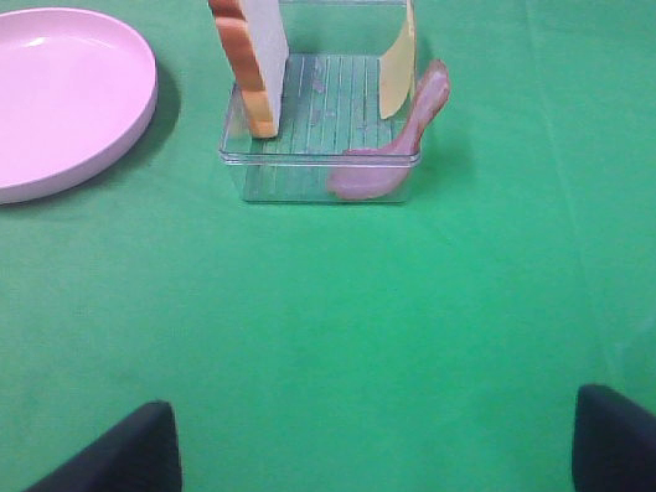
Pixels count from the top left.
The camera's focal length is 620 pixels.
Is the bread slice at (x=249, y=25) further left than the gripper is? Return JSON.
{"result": true}
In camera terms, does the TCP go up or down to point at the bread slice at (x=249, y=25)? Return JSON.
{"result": "up"}
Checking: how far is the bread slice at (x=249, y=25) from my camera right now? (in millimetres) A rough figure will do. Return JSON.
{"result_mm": 401}
